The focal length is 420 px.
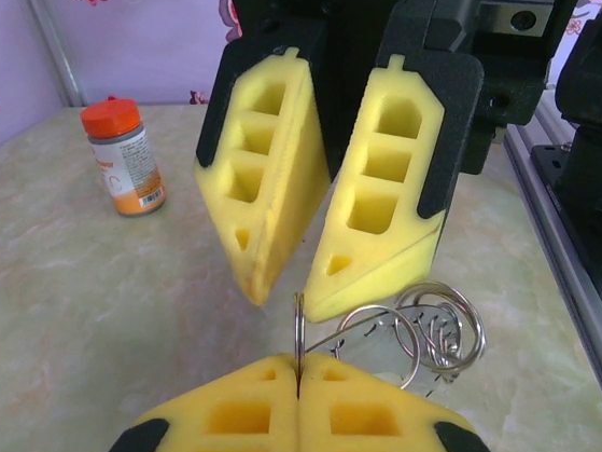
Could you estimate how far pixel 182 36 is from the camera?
69.0cm

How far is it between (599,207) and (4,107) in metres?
0.798

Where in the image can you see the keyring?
[439, 326]

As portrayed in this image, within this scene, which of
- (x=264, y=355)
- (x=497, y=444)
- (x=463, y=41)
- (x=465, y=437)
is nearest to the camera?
(x=465, y=437)

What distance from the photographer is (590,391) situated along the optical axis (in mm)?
245

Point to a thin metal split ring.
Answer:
[299,326]

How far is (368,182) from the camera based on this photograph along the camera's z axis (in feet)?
0.328

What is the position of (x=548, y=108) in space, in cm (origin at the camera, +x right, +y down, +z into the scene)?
(32.8, -15.6, 55.8)

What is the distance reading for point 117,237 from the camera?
408mm

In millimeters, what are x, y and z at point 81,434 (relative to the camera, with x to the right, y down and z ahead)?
(-131, 124, 250)

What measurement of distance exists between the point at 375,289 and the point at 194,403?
4.9 centimetres

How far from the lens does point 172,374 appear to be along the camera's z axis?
0.914 feet

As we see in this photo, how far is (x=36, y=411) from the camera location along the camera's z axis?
26.4cm

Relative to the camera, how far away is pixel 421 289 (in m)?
0.303

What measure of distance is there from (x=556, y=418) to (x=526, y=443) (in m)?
0.025

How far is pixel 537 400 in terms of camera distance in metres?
0.243

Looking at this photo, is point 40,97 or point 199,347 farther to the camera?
point 40,97

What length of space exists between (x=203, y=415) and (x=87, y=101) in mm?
870

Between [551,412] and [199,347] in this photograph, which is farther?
[199,347]
